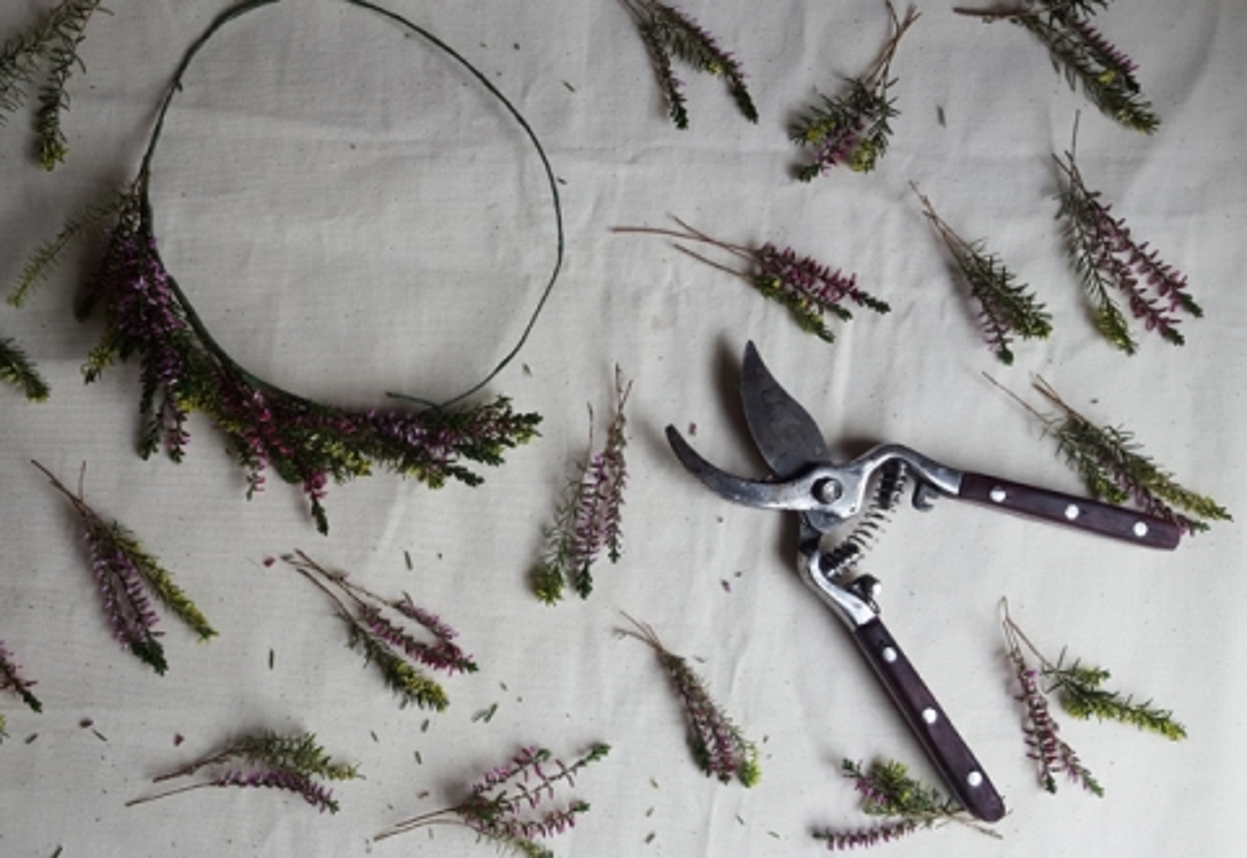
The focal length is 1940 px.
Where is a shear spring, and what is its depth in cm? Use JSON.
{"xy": [869, 521], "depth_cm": 81.5}
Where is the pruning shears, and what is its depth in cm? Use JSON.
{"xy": [866, 516], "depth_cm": 81.3}
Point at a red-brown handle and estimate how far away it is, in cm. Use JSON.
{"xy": [1071, 510], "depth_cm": 79.8}
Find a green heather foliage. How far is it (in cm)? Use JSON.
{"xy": [993, 292], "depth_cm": 81.4}
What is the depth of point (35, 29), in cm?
79.6
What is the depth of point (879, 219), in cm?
82.4
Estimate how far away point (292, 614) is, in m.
0.816
